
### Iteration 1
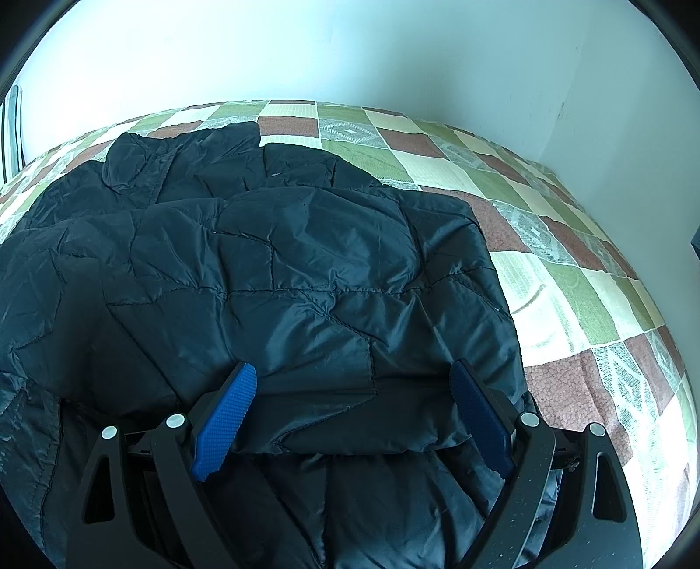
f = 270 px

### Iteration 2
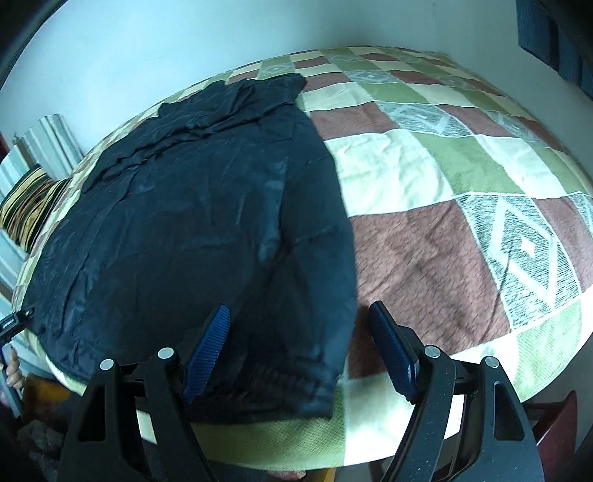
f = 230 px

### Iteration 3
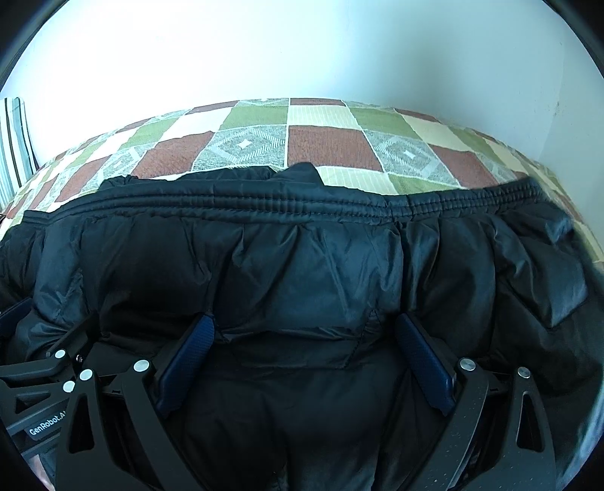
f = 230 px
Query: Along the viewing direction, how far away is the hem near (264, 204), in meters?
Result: 0.105 meters
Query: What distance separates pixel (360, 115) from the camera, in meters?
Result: 0.302 meters
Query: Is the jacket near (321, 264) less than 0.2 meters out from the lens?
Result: yep
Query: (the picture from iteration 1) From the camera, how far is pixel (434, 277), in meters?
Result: 0.137 meters
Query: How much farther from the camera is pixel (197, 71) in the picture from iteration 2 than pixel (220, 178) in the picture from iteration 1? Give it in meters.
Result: 0.437 meters
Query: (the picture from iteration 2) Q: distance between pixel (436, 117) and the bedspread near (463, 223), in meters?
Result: 0.181 meters
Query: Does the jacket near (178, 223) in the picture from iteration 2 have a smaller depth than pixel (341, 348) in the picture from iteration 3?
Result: nope
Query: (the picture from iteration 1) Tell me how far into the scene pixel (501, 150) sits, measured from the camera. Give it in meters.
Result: 0.523 meters
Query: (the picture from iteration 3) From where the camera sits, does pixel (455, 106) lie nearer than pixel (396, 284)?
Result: nope
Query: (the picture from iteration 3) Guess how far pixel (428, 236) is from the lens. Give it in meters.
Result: 0.104 meters
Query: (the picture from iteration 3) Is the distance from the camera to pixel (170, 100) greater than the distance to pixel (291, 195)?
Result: yep
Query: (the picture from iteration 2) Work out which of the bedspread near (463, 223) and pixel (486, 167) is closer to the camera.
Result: the bedspread near (463, 223)
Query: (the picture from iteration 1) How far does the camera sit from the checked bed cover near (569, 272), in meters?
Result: 0.224 meters
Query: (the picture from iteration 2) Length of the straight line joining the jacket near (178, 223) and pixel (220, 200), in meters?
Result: 0.044 meters
